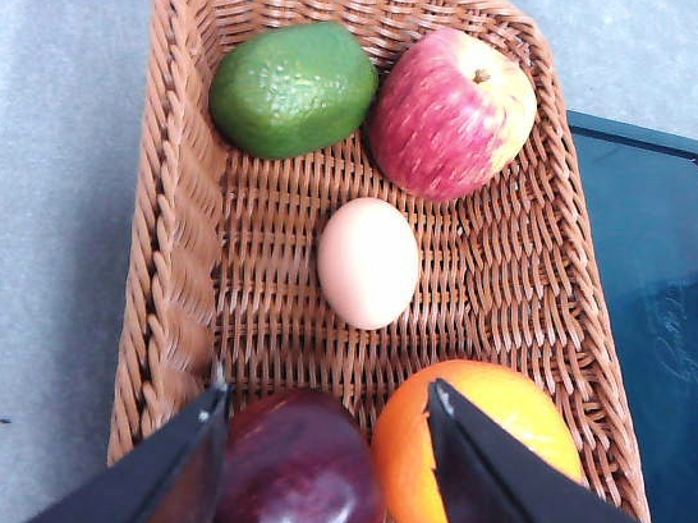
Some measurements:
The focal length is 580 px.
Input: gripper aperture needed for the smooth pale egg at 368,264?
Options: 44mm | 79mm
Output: 44mm
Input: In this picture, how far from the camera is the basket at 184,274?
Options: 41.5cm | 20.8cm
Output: 20.8cm
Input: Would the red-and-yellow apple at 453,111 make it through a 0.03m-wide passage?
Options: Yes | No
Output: No
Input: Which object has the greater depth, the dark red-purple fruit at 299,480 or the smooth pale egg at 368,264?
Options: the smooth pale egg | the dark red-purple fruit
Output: the smooth pale egg
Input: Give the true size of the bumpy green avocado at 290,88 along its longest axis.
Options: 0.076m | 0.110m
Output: 0.076m
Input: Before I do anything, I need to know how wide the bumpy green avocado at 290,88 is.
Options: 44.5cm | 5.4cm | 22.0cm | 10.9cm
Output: 5.4cm
